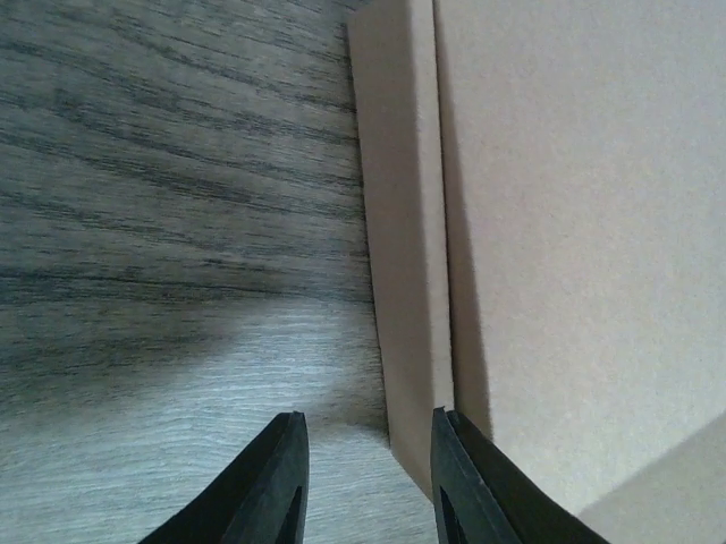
1. How far does the surface at 545,425 lie from the point of view of this shot?
11.5 cm
2. the depth at the surface at 300,50?
10.7 cm
3. which one closer to camera, the surface at 167,96 or the surface at 588,491?
the surface at 167,96
4. Tell me the distance between the camera and the surface at 305,385.
13.0 cm
5. Need depth of the surface at 149,48 from the camera.
9.3 cm
6. Are the camera and the surface at 378,54 separated by more than 5 cm? Reply YES or NO.
YES
